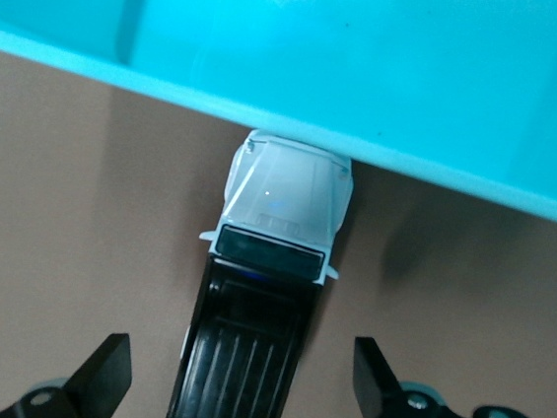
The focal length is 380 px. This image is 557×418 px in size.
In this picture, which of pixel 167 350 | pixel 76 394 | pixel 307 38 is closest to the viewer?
pixel 76 394

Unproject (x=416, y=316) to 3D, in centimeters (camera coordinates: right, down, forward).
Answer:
(6.7, 5.2, 18.6)

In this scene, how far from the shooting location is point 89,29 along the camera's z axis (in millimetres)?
171

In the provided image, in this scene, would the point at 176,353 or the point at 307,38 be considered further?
the point at 176,353

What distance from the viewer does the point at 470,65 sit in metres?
0.170

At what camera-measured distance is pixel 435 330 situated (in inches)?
7.34

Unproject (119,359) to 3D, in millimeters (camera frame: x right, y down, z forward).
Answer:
(-59, 56, 140)

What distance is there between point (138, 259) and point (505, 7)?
204 millimetres

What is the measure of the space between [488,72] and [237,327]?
0.154 metres

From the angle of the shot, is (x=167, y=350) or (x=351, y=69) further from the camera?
(x=167, y=350)

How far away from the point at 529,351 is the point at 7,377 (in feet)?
0.884

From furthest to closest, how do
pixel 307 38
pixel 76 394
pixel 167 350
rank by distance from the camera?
pixel 167 350 > pixel 307 38 > pixel 76 394

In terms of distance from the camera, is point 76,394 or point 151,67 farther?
point 151,67

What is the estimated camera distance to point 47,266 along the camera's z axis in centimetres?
19.2

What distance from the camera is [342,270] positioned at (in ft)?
0.608

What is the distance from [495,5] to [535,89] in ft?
0.134

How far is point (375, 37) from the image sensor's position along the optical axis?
0.170 metres

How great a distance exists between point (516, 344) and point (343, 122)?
13.5 centimetres

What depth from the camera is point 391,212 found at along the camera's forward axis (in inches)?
7.12

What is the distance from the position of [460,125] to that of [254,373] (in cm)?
13.9

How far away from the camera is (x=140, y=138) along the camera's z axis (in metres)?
0.181

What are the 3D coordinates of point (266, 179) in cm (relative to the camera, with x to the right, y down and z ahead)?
(-0.5, -1.1, 15.1)

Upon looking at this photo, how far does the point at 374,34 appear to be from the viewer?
0.170 meters
